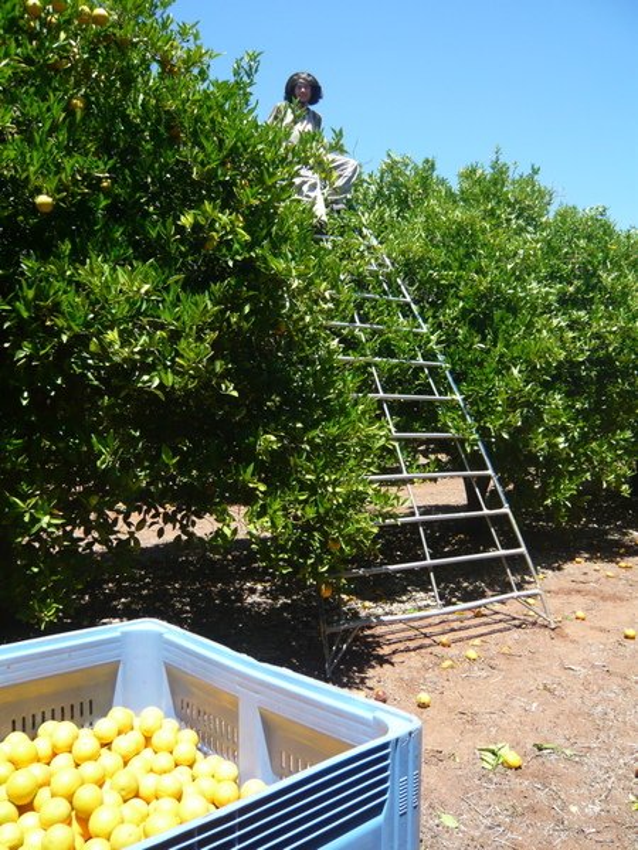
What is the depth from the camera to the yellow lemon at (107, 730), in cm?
240.2
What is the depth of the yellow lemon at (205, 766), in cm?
226.4
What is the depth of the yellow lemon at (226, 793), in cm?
210.2
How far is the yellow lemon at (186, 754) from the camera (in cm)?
232.8
